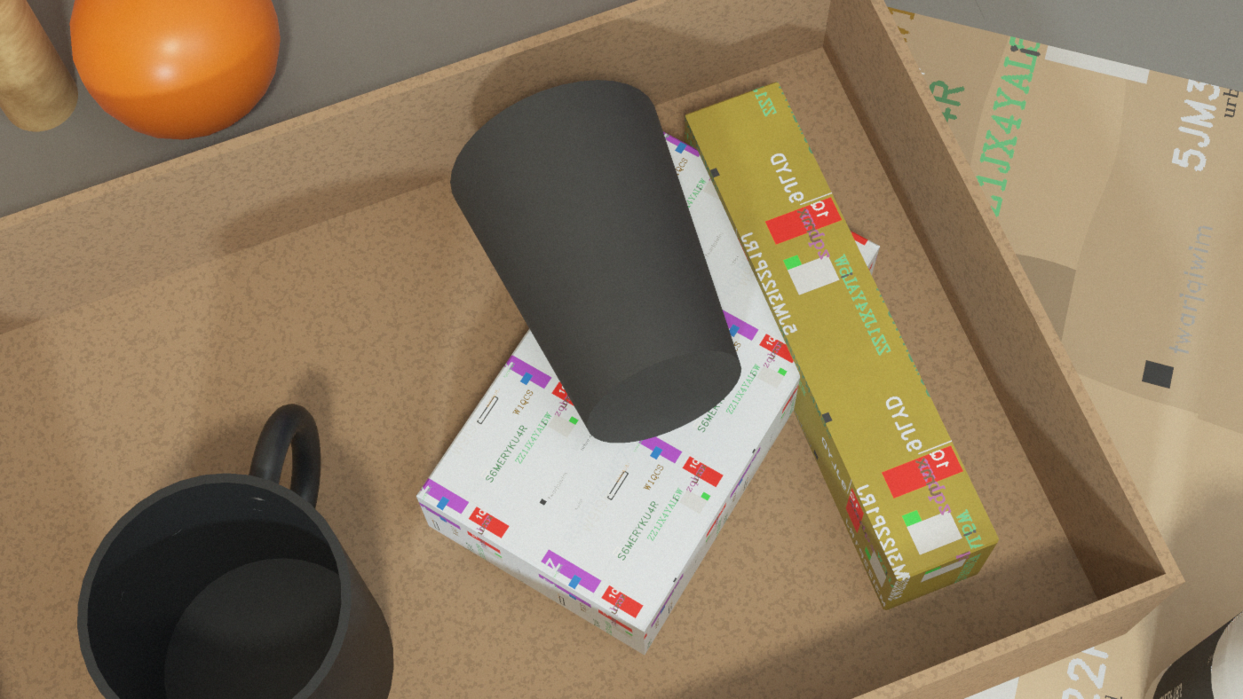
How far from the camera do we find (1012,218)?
0.682m

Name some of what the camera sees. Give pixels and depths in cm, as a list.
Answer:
- box (843, 355): 61.1 cm

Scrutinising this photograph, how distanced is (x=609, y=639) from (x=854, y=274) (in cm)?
15.4

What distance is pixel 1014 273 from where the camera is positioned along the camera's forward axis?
592 mm

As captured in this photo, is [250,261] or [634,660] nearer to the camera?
[634,660]

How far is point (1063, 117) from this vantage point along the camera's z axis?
27.48 inches

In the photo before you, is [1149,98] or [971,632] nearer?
[971,632]

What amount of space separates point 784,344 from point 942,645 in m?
0.119

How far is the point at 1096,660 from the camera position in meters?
0.619

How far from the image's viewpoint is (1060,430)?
600mm

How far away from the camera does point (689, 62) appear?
0.679m

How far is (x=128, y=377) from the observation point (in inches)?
26.01

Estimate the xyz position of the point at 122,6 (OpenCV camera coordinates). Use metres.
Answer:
(-0.181, -0.124, 0.642)

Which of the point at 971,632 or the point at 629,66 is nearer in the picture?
the point at 971,632

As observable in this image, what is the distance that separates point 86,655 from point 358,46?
0.949 ft

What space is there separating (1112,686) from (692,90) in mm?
275

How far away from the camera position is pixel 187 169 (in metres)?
0.614

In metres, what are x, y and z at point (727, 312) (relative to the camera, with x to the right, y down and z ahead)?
(0.037, -0.013, 0.624)
